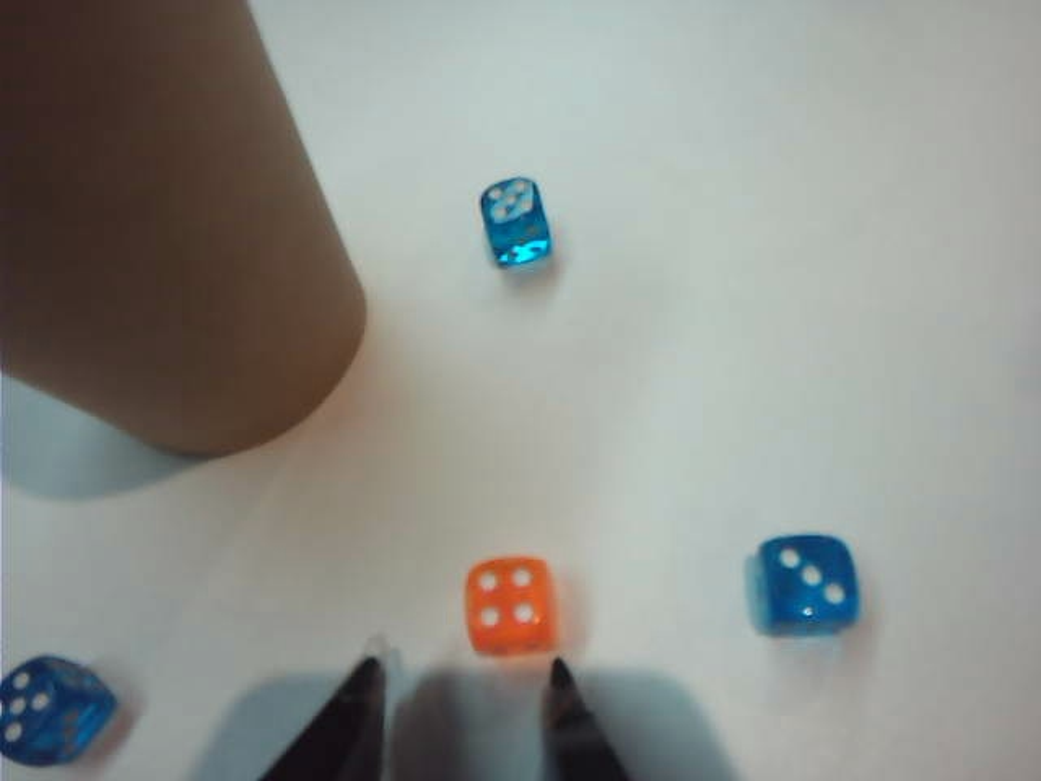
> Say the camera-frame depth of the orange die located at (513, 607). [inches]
Depth: 4.0 inches.
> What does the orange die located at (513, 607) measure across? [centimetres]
That'd be about 1.2 centimetres.
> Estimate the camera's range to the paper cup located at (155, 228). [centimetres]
Roughly 8.8 centimetres.
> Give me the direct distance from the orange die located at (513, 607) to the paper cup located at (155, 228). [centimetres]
I get 6.6 centimetres.
